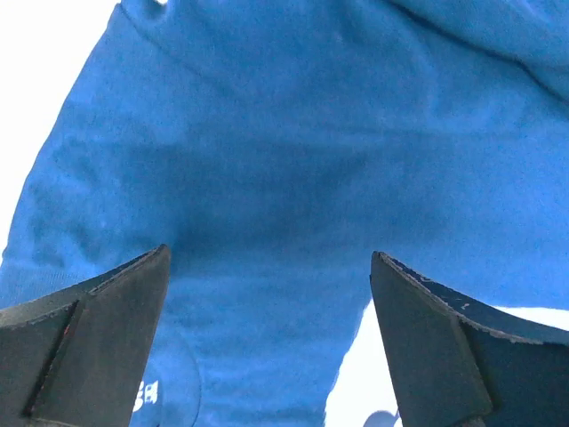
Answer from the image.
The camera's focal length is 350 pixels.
**What is the separation between the fingertips and the blue t-shirt at [281, 141]? Use a full sentence.**
Measured at the fingertips, my distance to the blue t-shirt at [281, 141] is 0.050 meters.

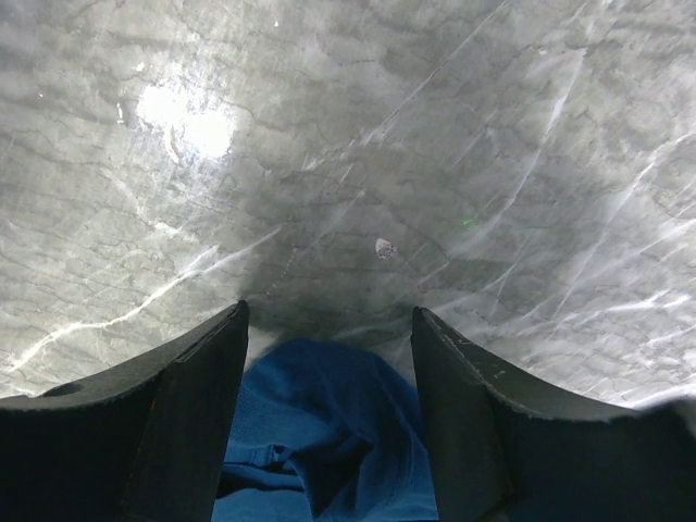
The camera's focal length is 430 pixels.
**What is the separation between the fingertips and the blue cloth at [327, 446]? Use a full sentence.**
Measured at the fingertips, my distance to the blue cloth is 0.066 meters.

